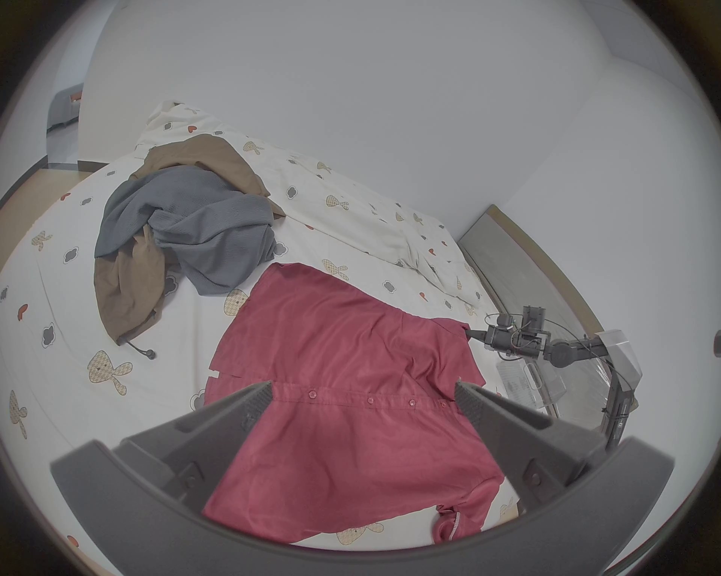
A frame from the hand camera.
The point at (281,419) lies at roughly 9.0 inches from the camera.
The depth of the point at (192,229) is 9.0 inches.
Going straight from the point at (498,183) to the point at (212,144) covers 61.5 inches.
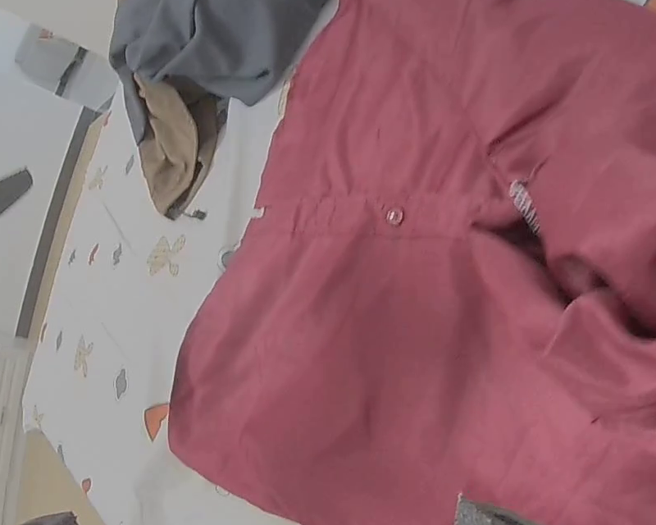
The point at (339,417) lies at roughly 9.6 inches from the camera.
The depth of the point at (398,255) is 10.5 inches.
Going straight from the point at (339,417) to the point at (565,270) covers 5.8 inches.
